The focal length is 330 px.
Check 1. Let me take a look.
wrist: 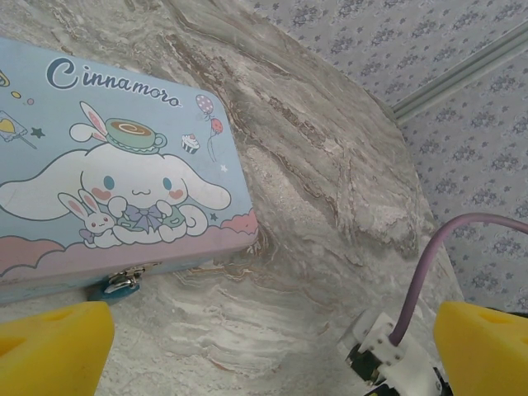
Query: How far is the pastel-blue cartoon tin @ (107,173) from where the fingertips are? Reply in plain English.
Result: 132 millimetres in a straight line.
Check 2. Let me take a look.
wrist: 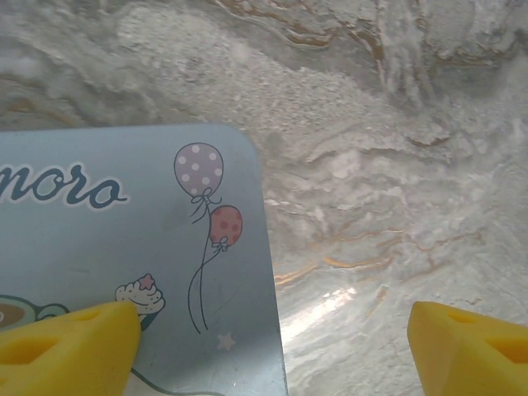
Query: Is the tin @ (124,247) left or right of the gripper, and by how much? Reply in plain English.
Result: Roughly 44 millimetres to the left.
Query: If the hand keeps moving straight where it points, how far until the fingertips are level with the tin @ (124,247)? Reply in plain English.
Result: Approx. 11 millimetres.
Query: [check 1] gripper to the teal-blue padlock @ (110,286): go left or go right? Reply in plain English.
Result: It's left for the teal-blue padlock @ (110,286).
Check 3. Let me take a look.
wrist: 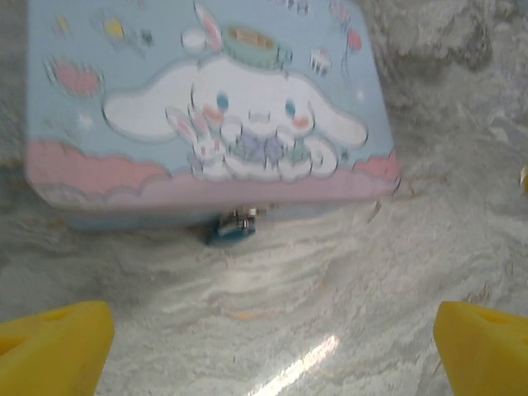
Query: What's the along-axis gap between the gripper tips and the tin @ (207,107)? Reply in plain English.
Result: Approx. 74 millimetres.
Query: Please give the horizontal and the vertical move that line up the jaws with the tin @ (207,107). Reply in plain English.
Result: 28 millimetres to the left and 47 millimetres up should do it.
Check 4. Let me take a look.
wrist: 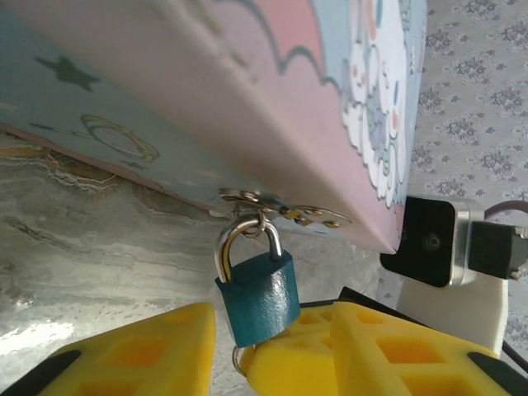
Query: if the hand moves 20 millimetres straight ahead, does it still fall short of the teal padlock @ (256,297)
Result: Nope.
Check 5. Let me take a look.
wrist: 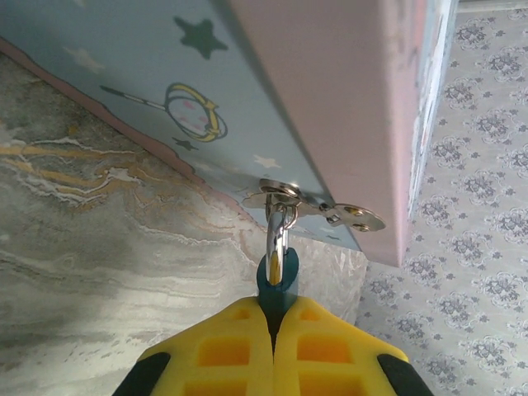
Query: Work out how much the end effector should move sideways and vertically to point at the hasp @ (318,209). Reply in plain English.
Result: Move 13 millimetres to the right and 27 millimetres up to align with the hasp @ (318,209).
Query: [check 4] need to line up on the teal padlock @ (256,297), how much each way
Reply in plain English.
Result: Roughly 5 millimetres to the left and 1 millimetre up.
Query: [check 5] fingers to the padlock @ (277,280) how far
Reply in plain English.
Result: About 15 millimetres straight-line.
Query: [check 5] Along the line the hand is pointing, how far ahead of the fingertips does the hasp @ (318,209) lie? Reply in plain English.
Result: Around 18 millimetres to go.
